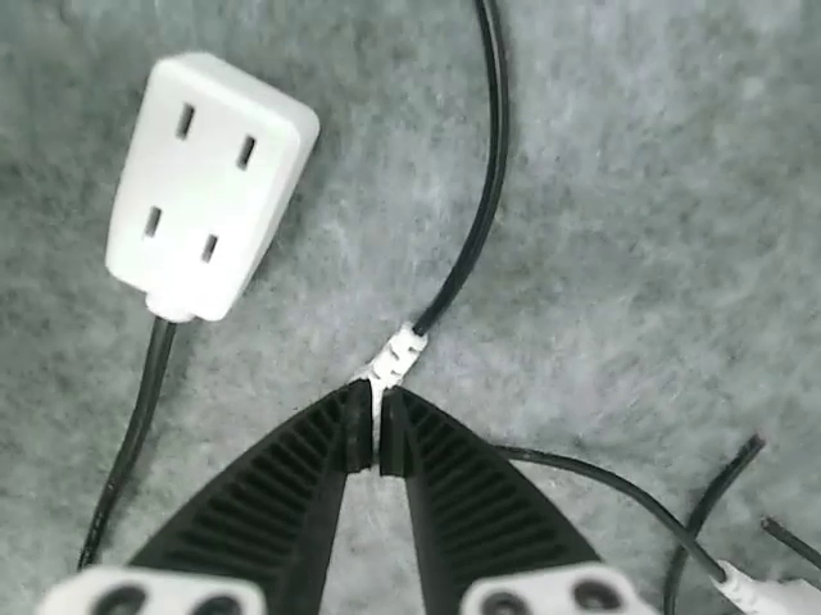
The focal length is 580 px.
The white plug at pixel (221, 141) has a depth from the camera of one hundred seventeen millimetres.
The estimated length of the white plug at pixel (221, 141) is fifty-seven millimetres.
